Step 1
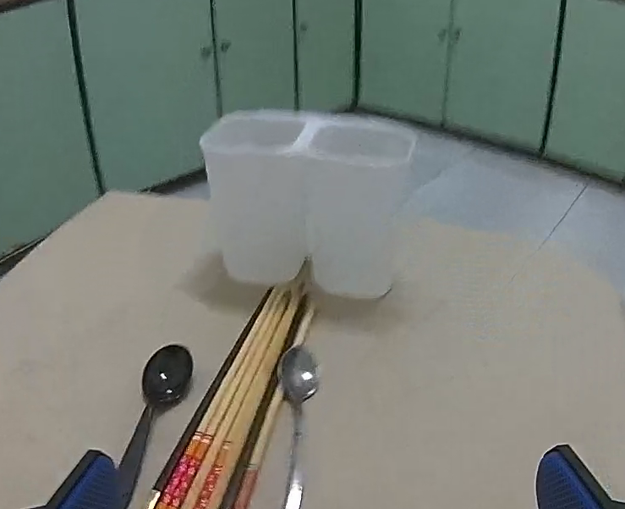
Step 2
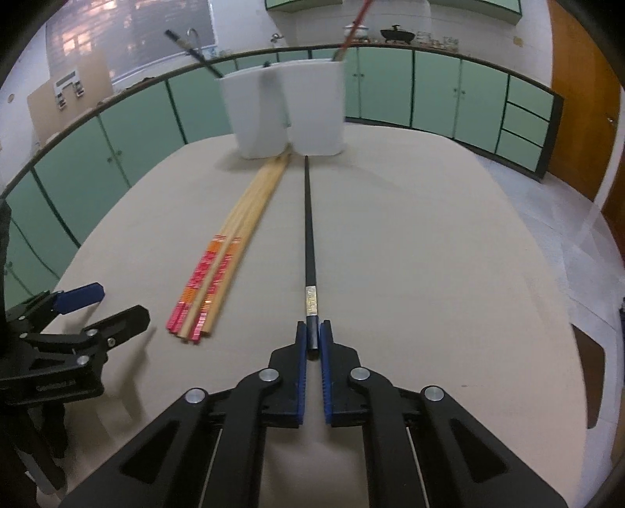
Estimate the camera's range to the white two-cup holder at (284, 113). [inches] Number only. 9.6
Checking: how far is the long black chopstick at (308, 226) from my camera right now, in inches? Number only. 7.3
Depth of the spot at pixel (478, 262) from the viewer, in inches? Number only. 5.9
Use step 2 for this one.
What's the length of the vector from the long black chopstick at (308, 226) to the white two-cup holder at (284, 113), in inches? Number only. 6.5
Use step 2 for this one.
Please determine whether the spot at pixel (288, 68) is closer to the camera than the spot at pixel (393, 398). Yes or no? No.
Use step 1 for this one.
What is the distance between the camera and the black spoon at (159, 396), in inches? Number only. 12.2
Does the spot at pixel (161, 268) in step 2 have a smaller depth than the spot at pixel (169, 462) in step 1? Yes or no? Yes.
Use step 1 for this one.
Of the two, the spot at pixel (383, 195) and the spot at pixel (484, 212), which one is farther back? spot at pixel (484, 212)
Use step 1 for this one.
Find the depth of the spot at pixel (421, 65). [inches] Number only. 84.9
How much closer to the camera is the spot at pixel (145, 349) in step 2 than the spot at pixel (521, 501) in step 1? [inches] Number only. 4.6
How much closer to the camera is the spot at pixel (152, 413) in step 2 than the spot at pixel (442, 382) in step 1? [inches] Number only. 8.9
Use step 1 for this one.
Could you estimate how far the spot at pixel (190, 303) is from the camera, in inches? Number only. 15.9
